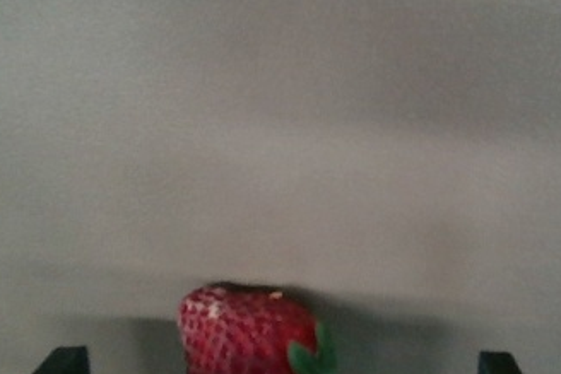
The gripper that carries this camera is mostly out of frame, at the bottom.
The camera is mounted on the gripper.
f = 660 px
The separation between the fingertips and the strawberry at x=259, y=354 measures 3 cm.
